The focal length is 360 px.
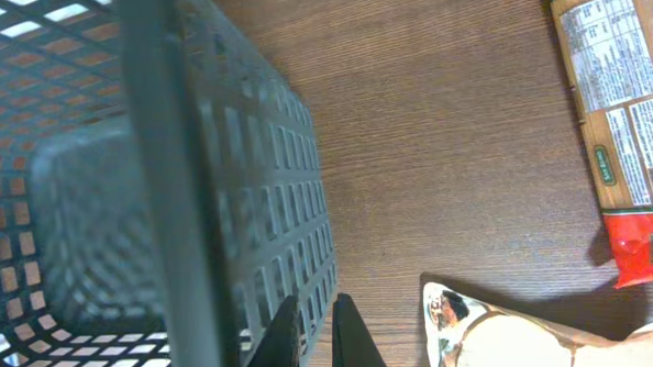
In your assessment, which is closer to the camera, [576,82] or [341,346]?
[341,346]

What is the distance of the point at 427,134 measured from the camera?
0.336 m

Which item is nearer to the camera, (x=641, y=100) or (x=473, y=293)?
(x=641, y=100)

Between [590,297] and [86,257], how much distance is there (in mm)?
523

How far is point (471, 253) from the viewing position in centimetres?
33.0

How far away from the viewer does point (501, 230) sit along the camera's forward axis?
0.322 meters

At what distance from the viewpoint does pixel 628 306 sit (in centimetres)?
29.9

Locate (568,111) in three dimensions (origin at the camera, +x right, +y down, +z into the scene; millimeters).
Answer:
(207, -61, 304)

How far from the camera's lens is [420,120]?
0.337 m

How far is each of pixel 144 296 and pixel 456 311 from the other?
1.085ft

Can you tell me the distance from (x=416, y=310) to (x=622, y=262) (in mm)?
173

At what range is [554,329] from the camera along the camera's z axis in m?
0.300

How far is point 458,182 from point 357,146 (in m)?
0.101

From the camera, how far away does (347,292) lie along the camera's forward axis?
362mm

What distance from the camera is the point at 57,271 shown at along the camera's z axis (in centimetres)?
42.7

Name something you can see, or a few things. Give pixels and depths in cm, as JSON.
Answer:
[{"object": "long biscuit packet", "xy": [618, 117], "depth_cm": 26.7}]

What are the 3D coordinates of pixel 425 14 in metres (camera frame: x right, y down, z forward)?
(0.093, -0.157, 0.331)

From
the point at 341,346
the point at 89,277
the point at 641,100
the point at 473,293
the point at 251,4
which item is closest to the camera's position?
the point at 341,346
